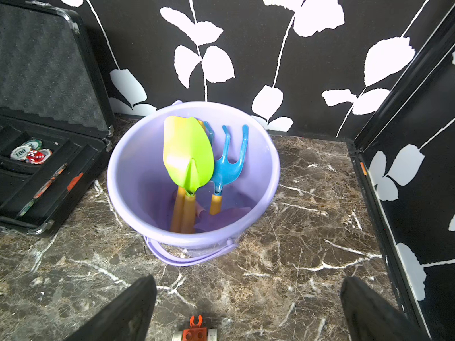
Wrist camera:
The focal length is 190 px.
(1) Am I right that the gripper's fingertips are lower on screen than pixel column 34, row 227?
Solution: Yes.
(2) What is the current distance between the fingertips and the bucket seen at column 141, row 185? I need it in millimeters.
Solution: The Euclidean distance from the gripper fingertips to the bucket is 236 mm.
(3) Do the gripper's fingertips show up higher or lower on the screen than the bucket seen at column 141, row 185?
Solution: In the picture, the gripper's fingertips appear lower than the bucket seen at column 141, row 185.
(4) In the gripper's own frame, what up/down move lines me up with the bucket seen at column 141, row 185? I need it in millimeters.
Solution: The up/down offset of the bucket seen at column 141, row 185 from the tool axis, in the gripper's frame, is 46 mm down.
